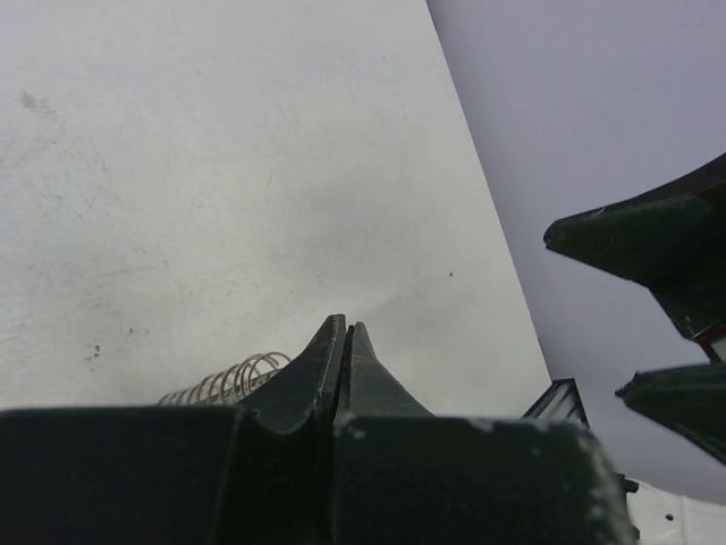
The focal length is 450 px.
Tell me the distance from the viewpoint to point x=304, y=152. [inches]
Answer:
Around 18 in
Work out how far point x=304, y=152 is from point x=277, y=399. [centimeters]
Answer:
Around 42 cm
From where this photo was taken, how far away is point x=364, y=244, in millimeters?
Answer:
Around 499 mm
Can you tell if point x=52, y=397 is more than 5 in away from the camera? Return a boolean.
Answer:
True
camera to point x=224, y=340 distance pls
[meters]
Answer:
Around 0.36 m
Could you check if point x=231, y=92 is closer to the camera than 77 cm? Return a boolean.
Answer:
True
